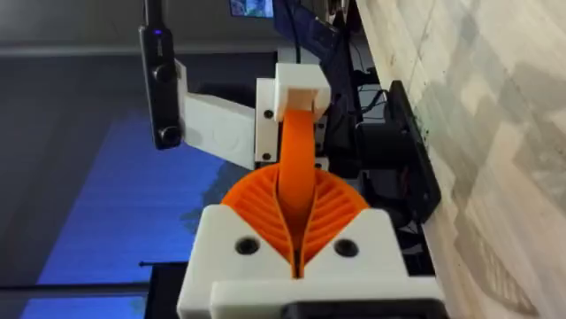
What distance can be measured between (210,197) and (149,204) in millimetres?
480

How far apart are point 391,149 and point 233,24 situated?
367.9cm

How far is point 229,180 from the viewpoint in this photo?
9.171ft

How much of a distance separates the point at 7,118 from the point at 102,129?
3.052 ft

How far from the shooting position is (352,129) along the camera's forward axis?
0.419 metres

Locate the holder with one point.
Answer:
(296, 89)

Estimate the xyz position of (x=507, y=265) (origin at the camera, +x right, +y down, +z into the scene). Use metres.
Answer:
(0.169, 0.085, 0.247)

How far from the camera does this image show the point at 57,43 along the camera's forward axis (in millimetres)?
3458

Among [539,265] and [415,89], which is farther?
[415,89]

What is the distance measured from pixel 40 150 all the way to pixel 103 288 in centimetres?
146.0

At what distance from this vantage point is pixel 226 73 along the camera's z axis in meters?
3.619

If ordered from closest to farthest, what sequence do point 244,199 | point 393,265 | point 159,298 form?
point 393,265
point 244,199
point 159,298

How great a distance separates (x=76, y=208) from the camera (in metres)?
2.599

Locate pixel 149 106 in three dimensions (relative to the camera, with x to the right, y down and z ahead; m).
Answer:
(-0.142, -0.050, 0.335)

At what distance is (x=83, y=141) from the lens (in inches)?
115.55

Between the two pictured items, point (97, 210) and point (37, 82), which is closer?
point (97, 210)

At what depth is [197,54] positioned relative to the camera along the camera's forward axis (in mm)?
3771

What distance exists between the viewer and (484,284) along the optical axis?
0.913ft
